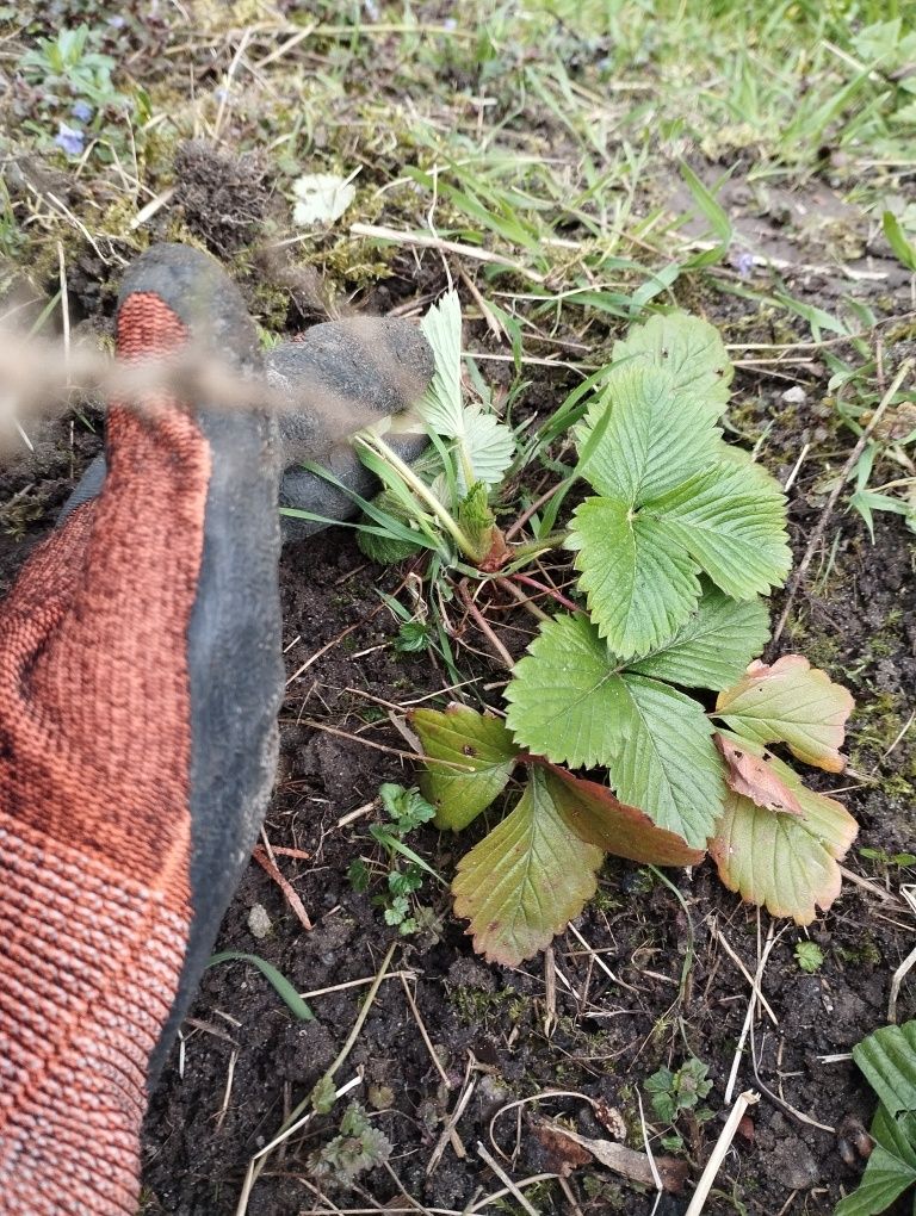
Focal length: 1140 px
Compute the depth of the clump of dirt seen at (222, 196) in camera coordinates.
A: 23.5cm
B: 40.7cm
C: 13.5cm
B
In three-dimensional space, how far apart are the green strawberry leaf seen at (618, 727) and the clump of dirt seen at (222, 196)?
A: 13.1cm
B: 4.1cm
C: 7.4cm
D: 23.4cm
D
whether the green strawberry leaf seen at (618, 727) is farther from the viewer than the small twig seen at (443, 246)
A: Yes
B: No
B
From the camera, how far is the strawberry plant seen at (651, 678)?
A: 36.7cm
B: 54.4cm
A
Please compute the straight-line distance between the strawberry plant seen at (651, 678) and the small twig seen at (443, 246).
A: 18.0cm
B: 37.4cm
A
Estimate the distance between the camera and the spot at pixel (506, 997).
A: 34.0cm
B: 52.8cm
A
Which is closest to the camera between the spot at pixel (750, 883) and the spot at pixel (128, 550)?
A: the spot at pixel (750, 883)
B: the spot at pixel (128, 550)
B
